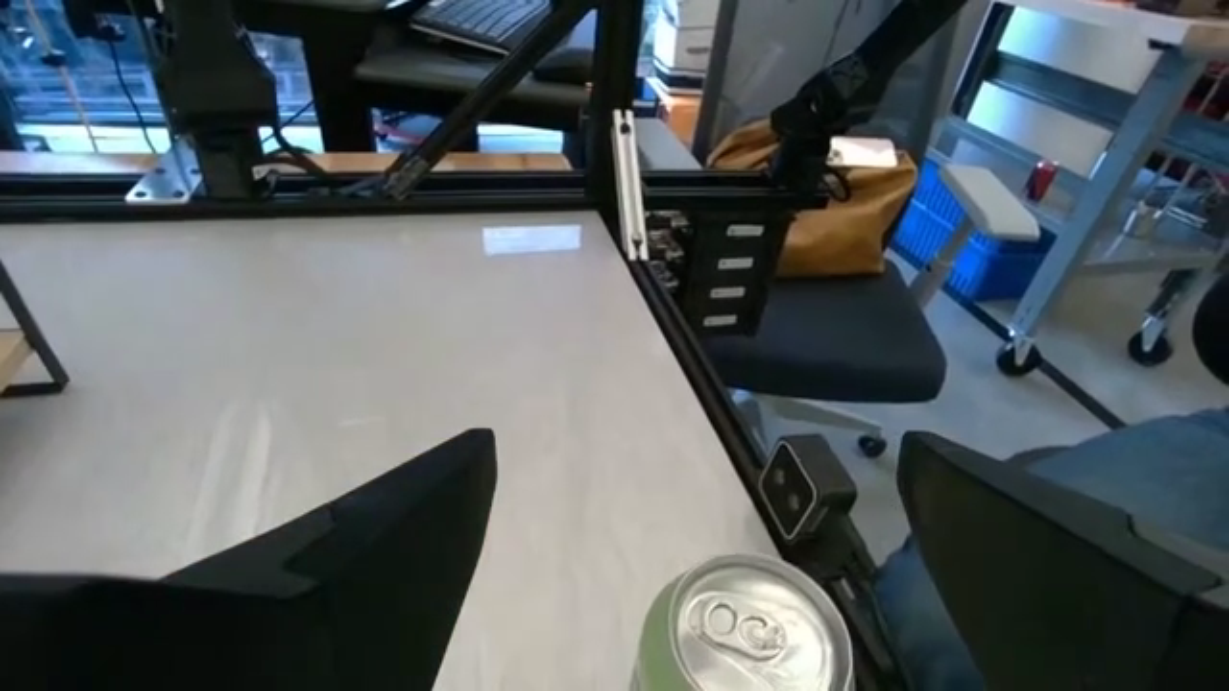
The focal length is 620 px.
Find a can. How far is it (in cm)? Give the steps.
Location: (744, 632)
Endpoints: (644, 622), (843, 622)
Size in pixels = 843 − 644 = 199 px
Real size ≈ 6.1 cm
Depth = focal length × real size ÷ size in pixels = 620 × 6.1 ÷ 199 = 19.0 cm
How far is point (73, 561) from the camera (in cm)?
30.5
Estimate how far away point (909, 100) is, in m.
1.390
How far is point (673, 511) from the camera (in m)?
0.368
